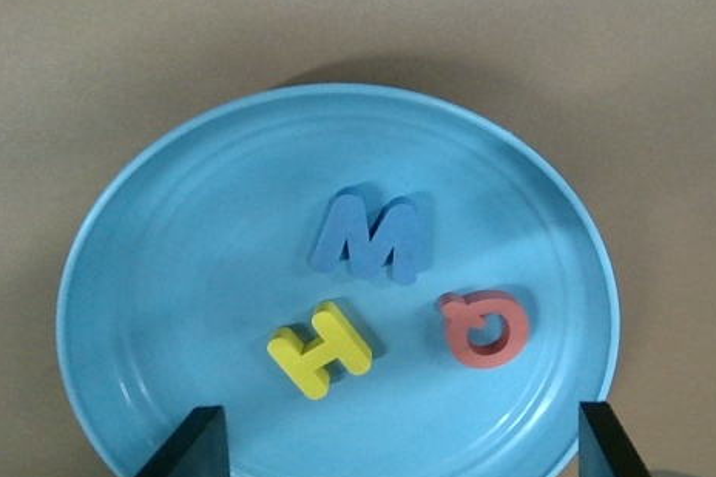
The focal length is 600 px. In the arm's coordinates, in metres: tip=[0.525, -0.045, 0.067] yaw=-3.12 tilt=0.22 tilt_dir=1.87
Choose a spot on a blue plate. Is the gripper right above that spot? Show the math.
Blue plate: at (420, 449)
Spot straight below the gripper: (401, 289)
Error right in the picture ≈ 0.005 m
Error up in the picture ≈ -0.076 m
Picture right, in the arm's axes = (cos(yaw), sin(yaw)) = (cos(-3.12), sin(-3.12)) = (-1.000, -0.022)
Picture up, in the arm's axes = (-sin(yaw), cos(yaw)) = (0.022, -1.000)
Move = error right × picture right + error up × picture up = 0.005 × (-1.000, -0.022) + (-0.076) × (0.022, -1.000) = (-0.007, 0.076) m
Target = tip + move = (0.525, -0.045) + (-0.007, 0.076) = (0.518, 0.031) m
Length of the move = √((-0.007)² + 0.076²) = 0.076 m
Lined up (within 0.02 m)? 0.076 ≥ 0.02, so no
